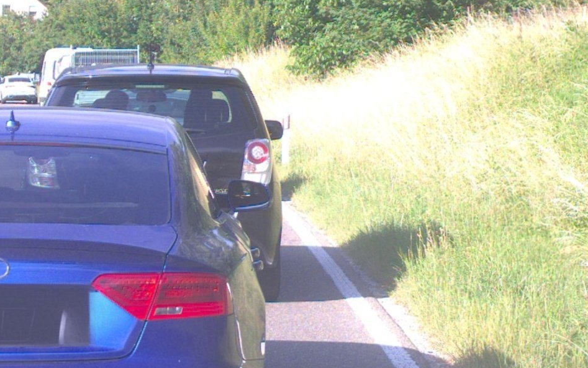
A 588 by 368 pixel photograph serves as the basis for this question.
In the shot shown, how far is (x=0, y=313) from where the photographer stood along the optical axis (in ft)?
21.6

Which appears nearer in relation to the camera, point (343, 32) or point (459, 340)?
point (459, 340)

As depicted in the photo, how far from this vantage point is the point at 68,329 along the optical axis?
676 cm

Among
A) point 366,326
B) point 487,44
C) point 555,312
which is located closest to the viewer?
point 555,312

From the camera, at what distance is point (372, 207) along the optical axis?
22763 mm

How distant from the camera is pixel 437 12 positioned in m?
57.3

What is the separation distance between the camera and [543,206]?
20.0 m

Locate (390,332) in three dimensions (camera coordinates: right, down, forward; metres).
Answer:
(0.59, 0.89, 12.96)

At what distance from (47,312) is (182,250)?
0.49 metres

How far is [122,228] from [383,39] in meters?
50.5

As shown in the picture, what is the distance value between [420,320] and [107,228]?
7341mm

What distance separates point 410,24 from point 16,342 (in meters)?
50.9

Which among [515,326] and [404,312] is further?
[404,312]

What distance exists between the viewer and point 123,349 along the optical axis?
6.60 m

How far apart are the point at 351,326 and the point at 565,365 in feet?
8.81

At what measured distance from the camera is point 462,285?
13.8 metres

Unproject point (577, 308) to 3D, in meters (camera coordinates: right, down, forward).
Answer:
(1.68, 0.73, 12.71)

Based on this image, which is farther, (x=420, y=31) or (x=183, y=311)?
(x=420, y=31)

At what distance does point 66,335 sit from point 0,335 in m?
0.26

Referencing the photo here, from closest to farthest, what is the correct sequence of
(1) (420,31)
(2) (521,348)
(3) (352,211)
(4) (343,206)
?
(2) (521,348) → (3) (352,211) → (4) (343,206) → (1) (420,31)

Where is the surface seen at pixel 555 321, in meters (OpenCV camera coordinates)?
(1.43, 0.74, 11.72)

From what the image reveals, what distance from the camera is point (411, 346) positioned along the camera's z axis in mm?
12253

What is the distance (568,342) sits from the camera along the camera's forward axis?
35.9 ft
